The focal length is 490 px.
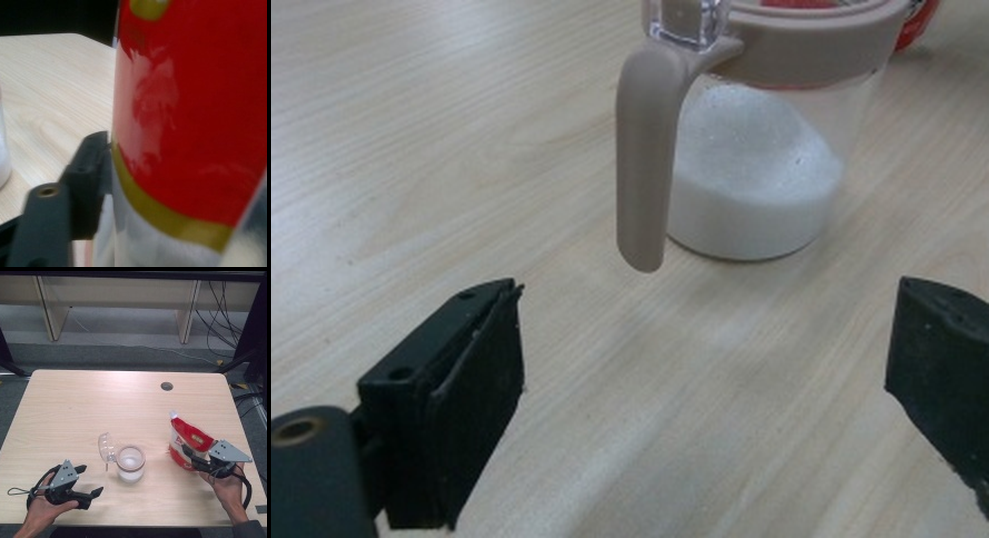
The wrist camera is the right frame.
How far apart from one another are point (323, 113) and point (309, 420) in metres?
0.26

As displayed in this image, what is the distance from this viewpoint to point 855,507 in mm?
132

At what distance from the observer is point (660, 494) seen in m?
0.14

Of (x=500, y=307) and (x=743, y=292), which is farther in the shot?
(x=743, y=292)

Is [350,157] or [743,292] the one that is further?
[350,157]

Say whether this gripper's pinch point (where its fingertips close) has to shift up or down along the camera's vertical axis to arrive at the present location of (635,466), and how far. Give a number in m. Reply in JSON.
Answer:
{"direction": "down", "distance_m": 0.051}

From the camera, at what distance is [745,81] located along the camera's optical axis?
133 millimetres

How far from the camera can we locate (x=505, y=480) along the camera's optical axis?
0.14m

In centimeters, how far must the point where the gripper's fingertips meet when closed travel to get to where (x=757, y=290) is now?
7.7

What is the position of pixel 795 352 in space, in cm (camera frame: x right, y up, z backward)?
(5.7, -2.9, -16.5)

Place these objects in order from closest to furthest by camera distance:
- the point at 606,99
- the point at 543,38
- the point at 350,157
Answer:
the point at 350,157
the point at 606,99
the point at 543,38

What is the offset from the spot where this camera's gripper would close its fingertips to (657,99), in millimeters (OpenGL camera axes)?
(-12, 50, -8)

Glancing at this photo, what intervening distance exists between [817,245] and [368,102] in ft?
0.81

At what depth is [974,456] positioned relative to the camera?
7.0 cm

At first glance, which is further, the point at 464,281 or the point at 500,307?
the point at 464,281

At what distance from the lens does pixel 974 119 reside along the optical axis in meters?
0.25

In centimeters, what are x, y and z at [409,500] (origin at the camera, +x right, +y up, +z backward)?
(-3.0, -3.2, -6.9)

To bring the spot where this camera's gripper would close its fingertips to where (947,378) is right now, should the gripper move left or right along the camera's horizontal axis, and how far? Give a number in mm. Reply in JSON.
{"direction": "right", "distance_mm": 33}

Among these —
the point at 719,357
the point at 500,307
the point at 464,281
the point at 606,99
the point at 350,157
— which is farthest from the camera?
the point at 606,99

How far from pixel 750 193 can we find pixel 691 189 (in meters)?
0.02

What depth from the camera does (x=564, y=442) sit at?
0.488ft

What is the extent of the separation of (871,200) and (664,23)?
0.461 ft

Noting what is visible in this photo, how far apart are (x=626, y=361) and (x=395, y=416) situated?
0.10 meters

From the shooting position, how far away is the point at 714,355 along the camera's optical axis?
0.544 ft

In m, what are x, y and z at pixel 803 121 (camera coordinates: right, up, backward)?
(0.054, 0.045, -0.146)

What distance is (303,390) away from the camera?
164 millimetres

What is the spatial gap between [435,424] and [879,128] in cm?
26.1
